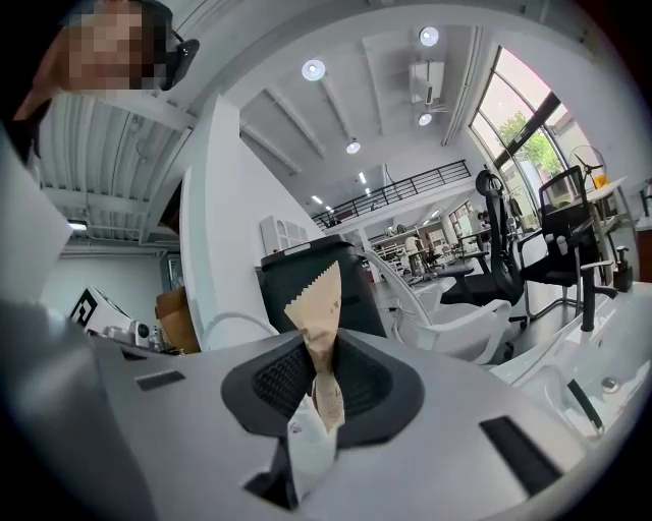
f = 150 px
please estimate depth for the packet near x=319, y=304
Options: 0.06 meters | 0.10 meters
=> 0.10 meters
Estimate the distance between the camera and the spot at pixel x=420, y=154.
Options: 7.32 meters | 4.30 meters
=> 4.30 meters
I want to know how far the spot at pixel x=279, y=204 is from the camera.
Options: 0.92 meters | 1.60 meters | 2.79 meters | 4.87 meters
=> 2.79 meters
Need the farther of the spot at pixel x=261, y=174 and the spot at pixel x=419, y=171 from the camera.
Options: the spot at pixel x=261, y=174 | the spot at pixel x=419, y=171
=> the spot at pixel x=419, y=171
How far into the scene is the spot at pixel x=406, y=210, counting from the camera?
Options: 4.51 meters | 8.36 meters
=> 4.51 meters
